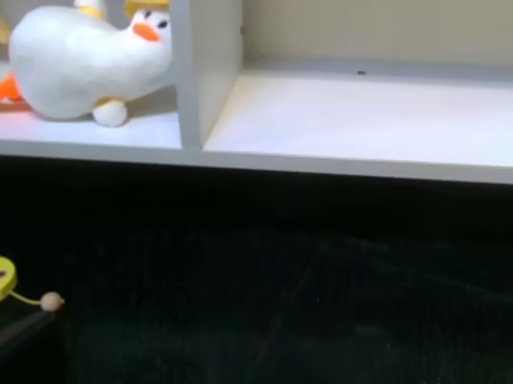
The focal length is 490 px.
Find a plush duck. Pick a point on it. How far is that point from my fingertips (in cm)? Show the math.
Where the fingertips would meet: pixel (298, 324), depth ≈ 9.9 cm
Plush duck: pixel (89, 65), depth ≈ 31.3 cm
Forward = object depth - fingertip depth = 31.3 - 9.9 = 21.4 cm
Right of the fingertips ≈ -13.4 cm
Down from the fingertips ≈ -10.1 cm
Straight-line distance = √(forward² + right² + down²) = √(21.4² + (-13.4)² + (-10.1)²) = 27.2 cm
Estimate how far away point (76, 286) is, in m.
0.330
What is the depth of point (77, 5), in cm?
33.9
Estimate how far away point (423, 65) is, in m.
0.463
